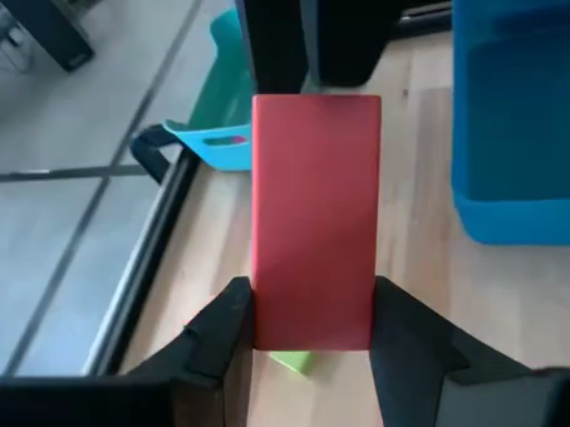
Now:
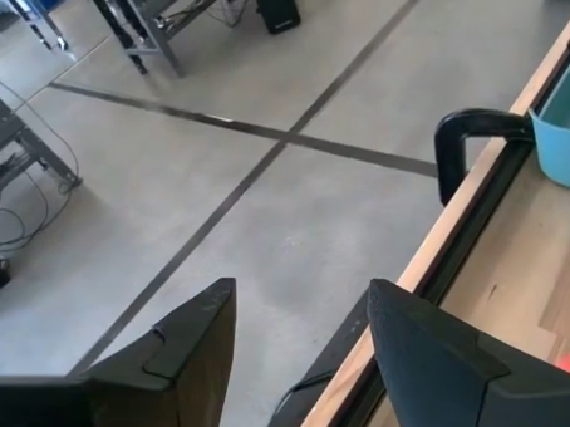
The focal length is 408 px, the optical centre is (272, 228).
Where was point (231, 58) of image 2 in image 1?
[33, 106]
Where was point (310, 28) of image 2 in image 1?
[106, 57]
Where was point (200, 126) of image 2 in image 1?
[18, 185]
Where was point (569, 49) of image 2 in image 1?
[221, 56]
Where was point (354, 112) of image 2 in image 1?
hidden
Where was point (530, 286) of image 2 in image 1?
[206, 262]
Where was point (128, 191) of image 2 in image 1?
out of view
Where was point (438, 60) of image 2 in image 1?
hidden
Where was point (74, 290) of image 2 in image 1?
out of view
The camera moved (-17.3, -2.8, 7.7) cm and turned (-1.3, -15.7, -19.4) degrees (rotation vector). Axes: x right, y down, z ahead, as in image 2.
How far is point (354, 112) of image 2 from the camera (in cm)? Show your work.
Match in image 1: hidden, so can't triangulate
Depth by eye ≈ 202.9 cm
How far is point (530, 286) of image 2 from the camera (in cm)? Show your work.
Match in image 1: (206, 262)
Lens distortion: small
Without the rotation = (206, 262) rotated by (1.3, 15.7, 19.4) degrees = (311, 248)
Disparity in x = 311 - 530 = -219 px
Pixels from centre = 311 - 272 = 39 px
Depth = (focal length * move right - pixels from centre * move ahead) / disparity = (408 * (-17.3) - 39 * 7.7) / (-219) = (-7058.4 - 300.3) / (-219) = -7358.7 / (-219) = 33.6 cm
